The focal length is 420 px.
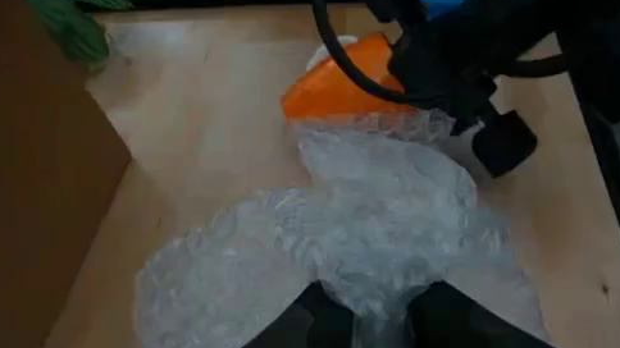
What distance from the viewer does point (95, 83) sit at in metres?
0.52

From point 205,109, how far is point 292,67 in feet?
0.38

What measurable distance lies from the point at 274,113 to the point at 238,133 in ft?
0.15

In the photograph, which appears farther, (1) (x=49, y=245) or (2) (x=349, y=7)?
(2) (x=349, y=7)

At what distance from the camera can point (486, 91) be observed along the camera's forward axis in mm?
311

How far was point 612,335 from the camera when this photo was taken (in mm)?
267

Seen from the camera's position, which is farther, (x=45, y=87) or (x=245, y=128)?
(x=245, y=128)

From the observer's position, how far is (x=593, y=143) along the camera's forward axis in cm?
37.4

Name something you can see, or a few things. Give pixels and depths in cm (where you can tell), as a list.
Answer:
- sheet (352, 230)
- bubble wrap (381, 326): 7.8 cm

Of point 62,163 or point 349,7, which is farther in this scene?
point 349,7

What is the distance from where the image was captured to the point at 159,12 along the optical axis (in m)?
0.61

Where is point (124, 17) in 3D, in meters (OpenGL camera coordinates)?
(-0.262, 0.222, -0.611)

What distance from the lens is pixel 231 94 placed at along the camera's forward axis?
0.48 meters

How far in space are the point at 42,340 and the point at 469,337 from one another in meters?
0.35

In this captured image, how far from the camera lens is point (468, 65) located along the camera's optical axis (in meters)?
0.29

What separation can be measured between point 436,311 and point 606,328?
28.6 centimetres

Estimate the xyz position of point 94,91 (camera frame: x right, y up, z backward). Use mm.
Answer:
(-258, 99, -514)

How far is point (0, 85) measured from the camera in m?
0.28
